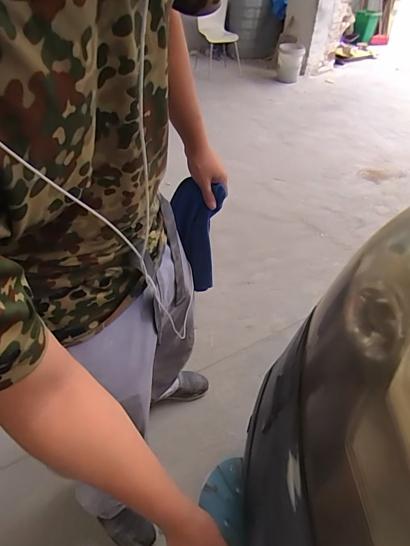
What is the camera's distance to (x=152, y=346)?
596 millimetres

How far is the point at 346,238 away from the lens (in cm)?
177.6

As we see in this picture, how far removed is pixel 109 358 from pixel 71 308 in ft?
0.348

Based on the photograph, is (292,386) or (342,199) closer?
(292,386)

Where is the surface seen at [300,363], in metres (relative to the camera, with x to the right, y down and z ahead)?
(0.141, 0.133, 0.513)

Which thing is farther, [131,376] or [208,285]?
[208,285]

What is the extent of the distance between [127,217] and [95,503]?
0.875 m

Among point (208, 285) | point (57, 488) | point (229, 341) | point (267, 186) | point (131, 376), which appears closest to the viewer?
point (131, 376)

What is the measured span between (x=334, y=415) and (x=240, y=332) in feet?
3.406

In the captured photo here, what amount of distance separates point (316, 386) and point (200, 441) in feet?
2.521

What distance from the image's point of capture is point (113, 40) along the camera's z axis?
24.5 centimetres

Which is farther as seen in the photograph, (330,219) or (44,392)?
(330,219)

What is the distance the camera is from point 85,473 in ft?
1.120

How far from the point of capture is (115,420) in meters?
0.378

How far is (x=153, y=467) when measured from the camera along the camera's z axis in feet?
1.301

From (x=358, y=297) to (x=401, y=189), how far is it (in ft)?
6.148

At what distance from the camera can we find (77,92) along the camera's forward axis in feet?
0.735

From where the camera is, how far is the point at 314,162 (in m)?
2.498

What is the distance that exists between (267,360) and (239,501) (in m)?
0.795

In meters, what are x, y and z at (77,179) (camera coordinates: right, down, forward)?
(-0.100, -0.073, 0.271)

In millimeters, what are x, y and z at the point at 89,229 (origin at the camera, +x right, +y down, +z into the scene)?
(-117, -44, 353)

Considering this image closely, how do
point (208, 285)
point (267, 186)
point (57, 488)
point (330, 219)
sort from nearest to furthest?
point (208, 285), point (57, 488), point (330, 219), point (267, 186)

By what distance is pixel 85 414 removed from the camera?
34.8cm
